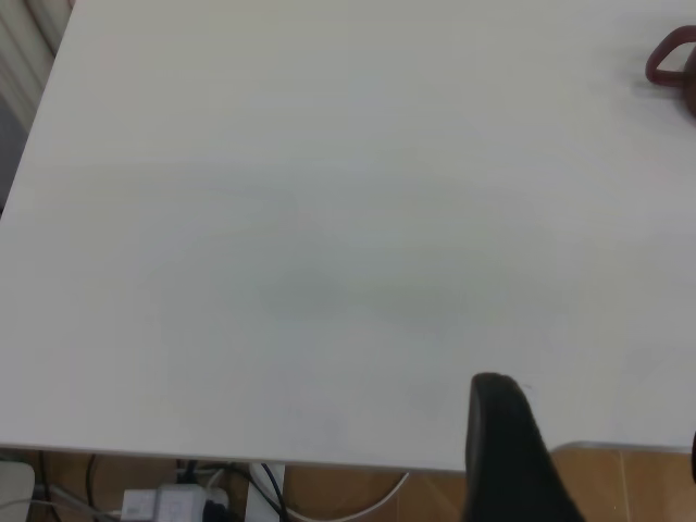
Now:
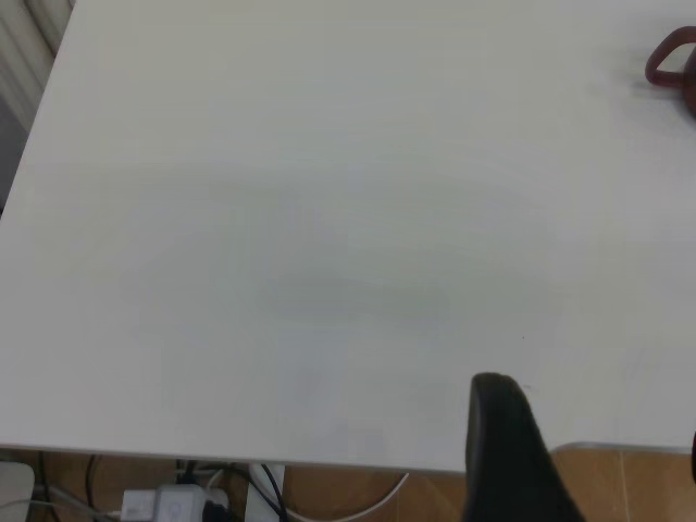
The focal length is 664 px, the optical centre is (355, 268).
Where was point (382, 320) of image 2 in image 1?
[381, 319]
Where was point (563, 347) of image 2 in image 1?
[563, 347]
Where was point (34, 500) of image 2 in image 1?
[34, 500]
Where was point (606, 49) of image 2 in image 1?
[606, 48]
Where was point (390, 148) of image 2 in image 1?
[390, 147]
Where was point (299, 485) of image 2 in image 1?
[300, 485]
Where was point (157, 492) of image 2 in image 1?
[157, 491]
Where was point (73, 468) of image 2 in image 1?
[74, 468]
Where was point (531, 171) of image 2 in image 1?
[531, 170]
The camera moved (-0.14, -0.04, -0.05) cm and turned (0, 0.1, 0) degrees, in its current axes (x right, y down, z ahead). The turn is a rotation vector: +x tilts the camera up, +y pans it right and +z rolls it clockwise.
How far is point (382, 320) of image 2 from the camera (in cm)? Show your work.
Same point in image 1: (381, 319)
Lens distortion: small
Corrected for the turn = (381, 319) rotated by (0, -0.1, 0) degrees = (380, 319)
Parallax in x = 380 - 382 = -2 px, too small to triangulate
Estimated depth ≈ 49.3 cm
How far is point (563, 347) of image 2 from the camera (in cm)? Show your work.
Same point in image 1: (563, 347)
Lens distortion: small
Corrected for the turn = (563, 347) rotated by (0, -0.1, 0) degrees = (562, 347)
Parallax in x = 562 - 563 = -1 px, too small to triangulate
Estimated depth ≈ 48.3 cm
